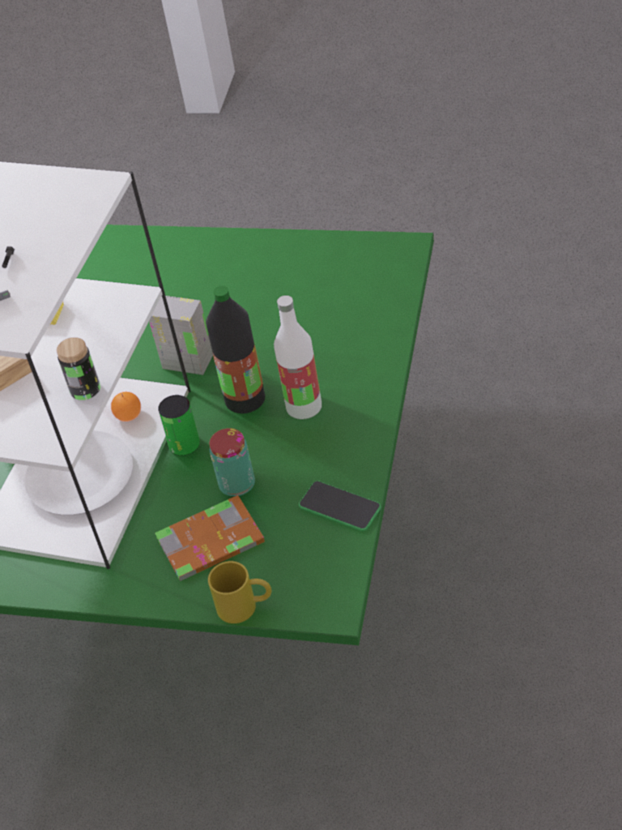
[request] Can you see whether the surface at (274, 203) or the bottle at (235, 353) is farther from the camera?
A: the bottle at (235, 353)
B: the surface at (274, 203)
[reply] B: the surface at (274, 203)
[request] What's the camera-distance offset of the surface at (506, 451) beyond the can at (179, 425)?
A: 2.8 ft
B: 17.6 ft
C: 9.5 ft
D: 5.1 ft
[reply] A: 2.8 ft
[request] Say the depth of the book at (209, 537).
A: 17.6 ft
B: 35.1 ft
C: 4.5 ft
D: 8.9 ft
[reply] D: 8.9 ft
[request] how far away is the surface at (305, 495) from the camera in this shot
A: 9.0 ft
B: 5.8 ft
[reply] A: 9.0 ft
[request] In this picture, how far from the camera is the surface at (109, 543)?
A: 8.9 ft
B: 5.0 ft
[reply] A: 8.9 ft
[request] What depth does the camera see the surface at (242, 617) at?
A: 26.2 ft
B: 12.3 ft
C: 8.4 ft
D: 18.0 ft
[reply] C: 8.4 ft
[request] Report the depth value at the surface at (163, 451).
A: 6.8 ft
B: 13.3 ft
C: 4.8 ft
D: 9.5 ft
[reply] D: 9.5 ft
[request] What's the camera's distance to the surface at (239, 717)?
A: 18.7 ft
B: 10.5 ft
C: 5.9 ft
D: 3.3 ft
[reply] B: 10.5 ft
